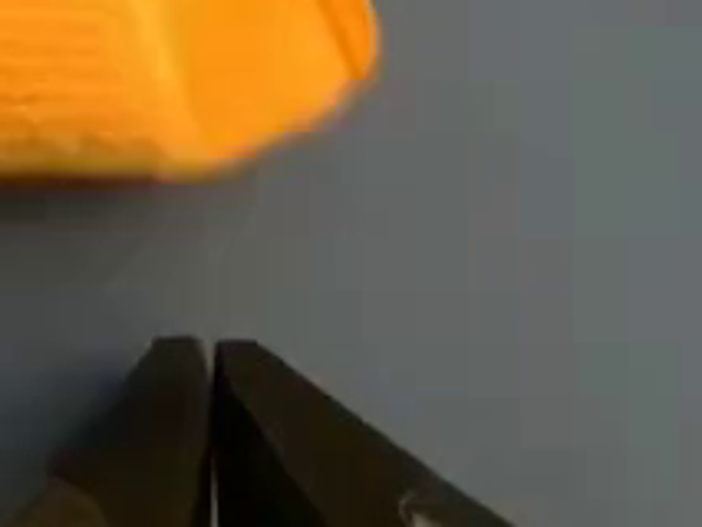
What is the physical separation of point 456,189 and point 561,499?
0.051 m

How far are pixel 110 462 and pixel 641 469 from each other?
5.42 inches

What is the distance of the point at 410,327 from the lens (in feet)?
0.529

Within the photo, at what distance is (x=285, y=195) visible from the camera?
0.487 feet

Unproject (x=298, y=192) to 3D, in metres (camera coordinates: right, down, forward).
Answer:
(-0.008, -0.010, 0.150)

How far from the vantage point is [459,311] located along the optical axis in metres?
0.170

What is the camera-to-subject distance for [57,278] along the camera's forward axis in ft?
0.393

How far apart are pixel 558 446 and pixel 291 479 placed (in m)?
0.112

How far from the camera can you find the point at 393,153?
0.166 metres

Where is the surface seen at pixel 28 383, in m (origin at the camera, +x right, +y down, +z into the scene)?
(-0.036, 0.014, 0.115)

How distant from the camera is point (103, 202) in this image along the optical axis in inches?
4.98

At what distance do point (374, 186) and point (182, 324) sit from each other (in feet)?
0.140

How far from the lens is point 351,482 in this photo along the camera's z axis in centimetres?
7.6

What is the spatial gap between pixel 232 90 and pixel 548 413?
8.1cm

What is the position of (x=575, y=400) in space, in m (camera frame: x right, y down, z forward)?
(0.035, 0.022, 0.187)

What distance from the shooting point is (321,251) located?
0.151m

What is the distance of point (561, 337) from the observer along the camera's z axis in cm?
18.7

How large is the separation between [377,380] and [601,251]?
0.204 feet
